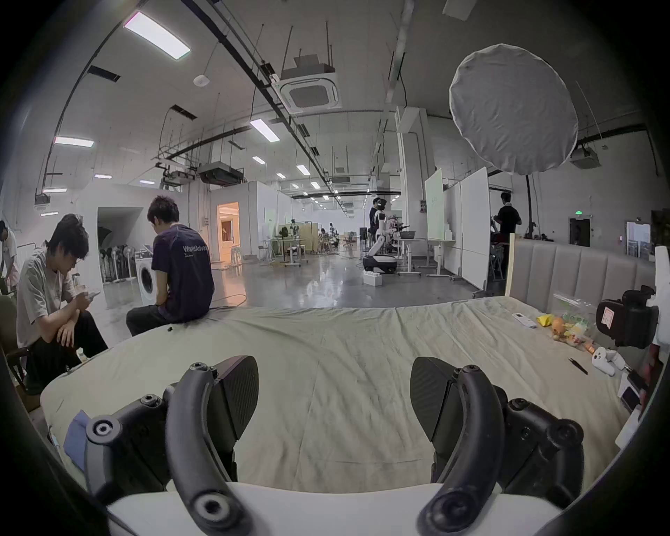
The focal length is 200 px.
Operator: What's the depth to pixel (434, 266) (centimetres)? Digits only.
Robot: 439.7
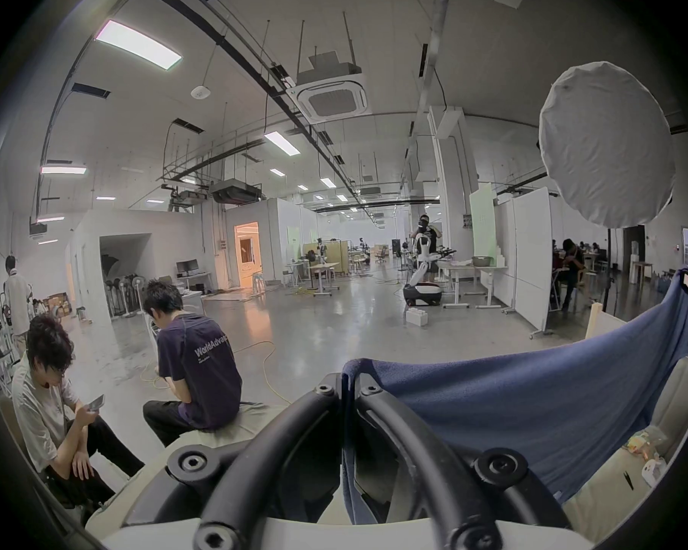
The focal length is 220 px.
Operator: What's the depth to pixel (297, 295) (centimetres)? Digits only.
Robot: 549.2
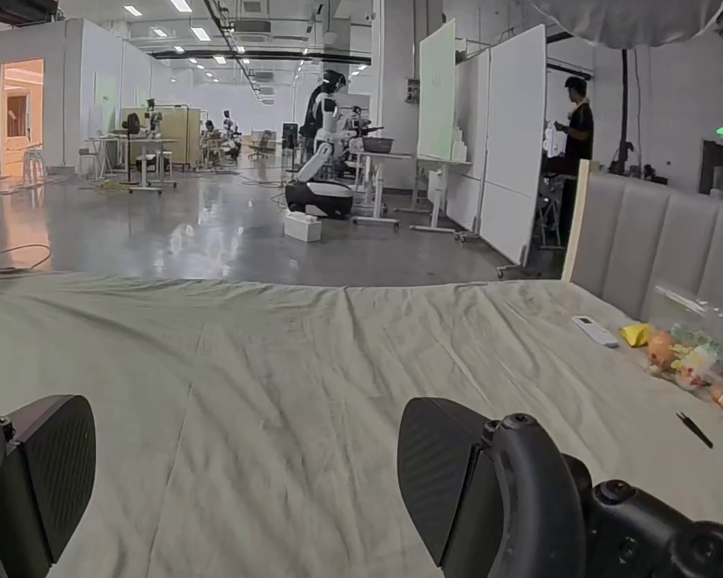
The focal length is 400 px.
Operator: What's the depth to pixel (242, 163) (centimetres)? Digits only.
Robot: 624.0
